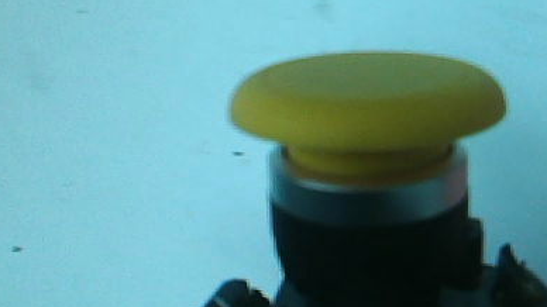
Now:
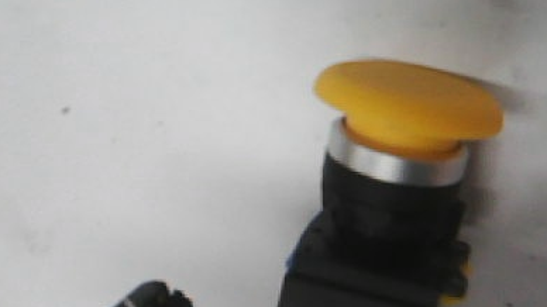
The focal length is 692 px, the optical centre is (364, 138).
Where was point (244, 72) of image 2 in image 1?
[184, 17]
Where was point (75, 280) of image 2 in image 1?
[55, 110]
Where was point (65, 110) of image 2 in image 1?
[81, 12]
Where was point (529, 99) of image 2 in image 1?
hidden
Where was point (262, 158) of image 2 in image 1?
[181, 65]
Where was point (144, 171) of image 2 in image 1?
[114, 56]
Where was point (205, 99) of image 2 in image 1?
[159, 25]
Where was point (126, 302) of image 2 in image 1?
on the gripper
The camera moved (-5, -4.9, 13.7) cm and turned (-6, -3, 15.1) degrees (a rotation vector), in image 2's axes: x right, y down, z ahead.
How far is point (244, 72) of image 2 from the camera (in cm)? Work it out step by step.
Match in image 1: (184, 17)
Lens distortion: small
Corrected for the turn = (184, 17) rotated by (6, 3, -15.1) degrees = (184, -9)
Shift in y = -9 − 72 = -81 px
Pixels from centre = -9 − 138 = -147 px
Depth = (focal length × move down − pixels from centre × move ahead) / shift = (692 × (-4.9) − (-147) × 13.7) / (-81) = (-3390.8 − (-2013.9)) / (-81) = -1376.9 / (-81) = 17.0 cm
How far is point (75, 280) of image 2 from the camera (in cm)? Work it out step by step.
Match in image 1: (55, 110)
Lens distortion: small
Corrected for the turn = (55, 110) rotated by (6, 3, -15.1) degrees = (90, 115)
Shift in y = 115 − 280 = -165 px
Pixels from centre = 115 − 138 = -23 px
Depth = (focal length × move down − pixels from centre × move ahead) / shift = (692 × (-4.9) − (-23) × 13.7) / (-165) = (-3390.8 − (-315.1)) / (-165) = -3075.7 / (-165) = 18.6 cm
